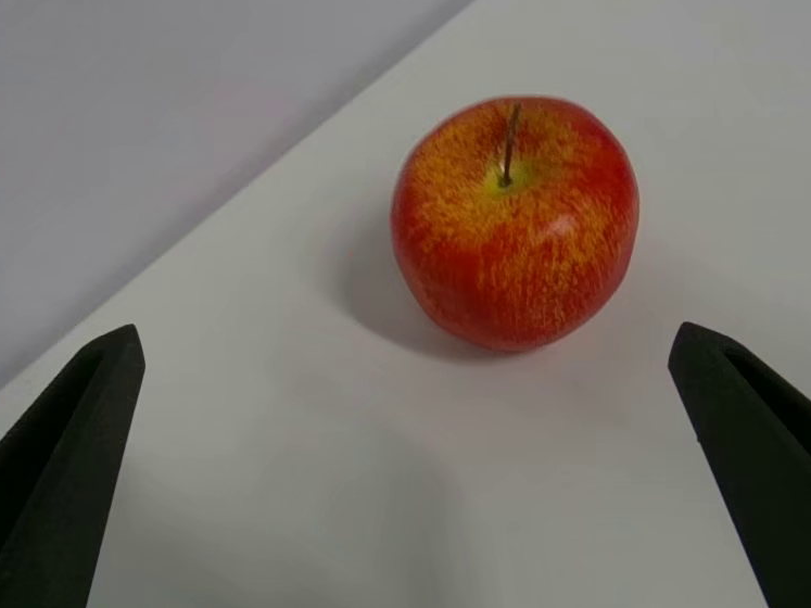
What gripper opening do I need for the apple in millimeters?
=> about 76 mm
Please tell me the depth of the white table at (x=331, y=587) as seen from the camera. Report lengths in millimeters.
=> about 220 mm
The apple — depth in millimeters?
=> about 203 mm
